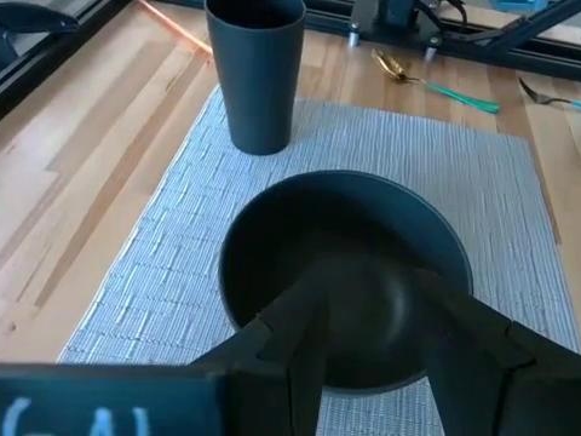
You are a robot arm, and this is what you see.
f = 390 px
distance from camera to the bowl at (x=341, y=273):
0.302 metres
lateral correction for the bowl at (x=341, y=273):
left 0.013 metres
